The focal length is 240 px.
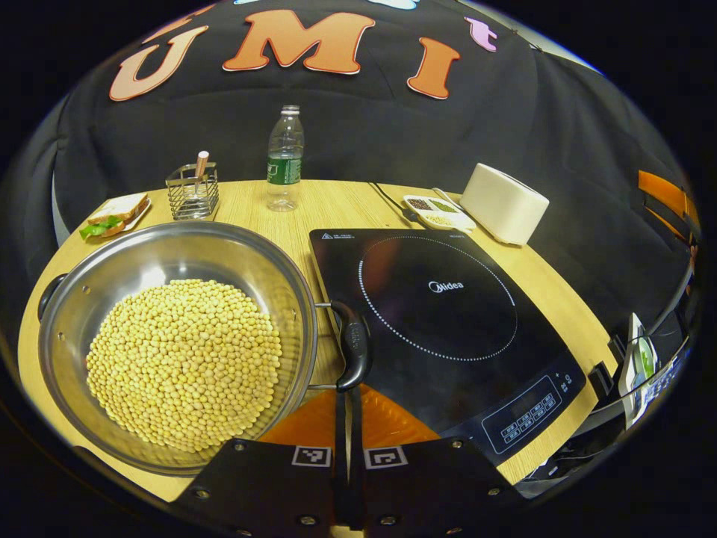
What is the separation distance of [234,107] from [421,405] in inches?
29.18

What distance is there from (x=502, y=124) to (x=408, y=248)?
77.7 cm

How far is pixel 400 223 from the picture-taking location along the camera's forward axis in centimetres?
46.2

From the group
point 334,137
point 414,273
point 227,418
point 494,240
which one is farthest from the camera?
point 334,137

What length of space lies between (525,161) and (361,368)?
86.8 cm

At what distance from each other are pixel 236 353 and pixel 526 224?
1.941 ft

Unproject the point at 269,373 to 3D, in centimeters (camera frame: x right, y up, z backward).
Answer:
(-7.1, -9.7, -16.7)

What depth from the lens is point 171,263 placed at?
21.6cm

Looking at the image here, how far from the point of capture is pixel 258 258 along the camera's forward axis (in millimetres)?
218

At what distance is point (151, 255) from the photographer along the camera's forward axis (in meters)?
0.199

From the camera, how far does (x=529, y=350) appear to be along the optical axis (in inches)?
7.89

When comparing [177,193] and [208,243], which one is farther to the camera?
[177,193]

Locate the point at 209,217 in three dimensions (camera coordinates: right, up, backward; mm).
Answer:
(-250, 102, -339)

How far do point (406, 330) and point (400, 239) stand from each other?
157 millimetres

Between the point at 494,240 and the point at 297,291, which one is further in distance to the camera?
the point at 494,240

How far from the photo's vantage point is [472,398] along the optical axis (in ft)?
0.496

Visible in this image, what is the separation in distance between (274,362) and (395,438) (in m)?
0.134

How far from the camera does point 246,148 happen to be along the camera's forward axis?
1.708 ft

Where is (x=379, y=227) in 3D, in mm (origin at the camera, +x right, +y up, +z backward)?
(40, 87, -435)

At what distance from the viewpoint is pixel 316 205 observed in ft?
1.513

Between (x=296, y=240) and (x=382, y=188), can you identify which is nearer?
(x=296, y=240)

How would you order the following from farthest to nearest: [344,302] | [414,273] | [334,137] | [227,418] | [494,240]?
1. [334,137]
2. [494,240]
3. [414,273]
4. [344,302]
5. [227,418]

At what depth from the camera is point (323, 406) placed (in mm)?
107
